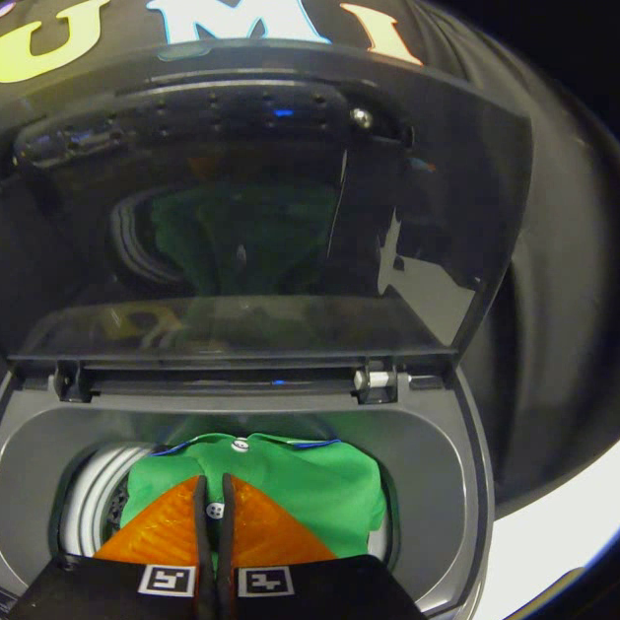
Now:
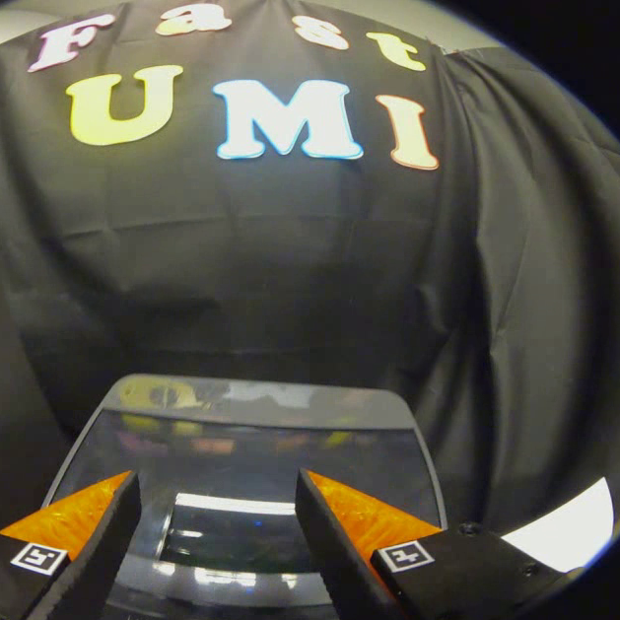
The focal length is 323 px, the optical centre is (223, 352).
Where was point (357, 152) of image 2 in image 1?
[325, 43]
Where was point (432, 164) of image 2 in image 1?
[416, 64]
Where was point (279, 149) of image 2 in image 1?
[230, 44]
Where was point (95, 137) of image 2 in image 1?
[15, 75]
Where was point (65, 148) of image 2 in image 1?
out of view
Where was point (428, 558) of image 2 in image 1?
on the gripper
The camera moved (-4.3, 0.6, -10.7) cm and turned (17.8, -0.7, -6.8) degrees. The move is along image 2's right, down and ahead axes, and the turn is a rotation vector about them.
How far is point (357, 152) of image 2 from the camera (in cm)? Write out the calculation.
Same point in image 1: (325, 43)
Lens distortion: too large to triangulate
Estimated depth: about 59.9 cm
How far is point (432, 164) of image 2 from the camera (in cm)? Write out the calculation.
Same point in image 1: (416, 64)
Lens distortion: too large to triangulate
Estimated depth: about 60.4 cm
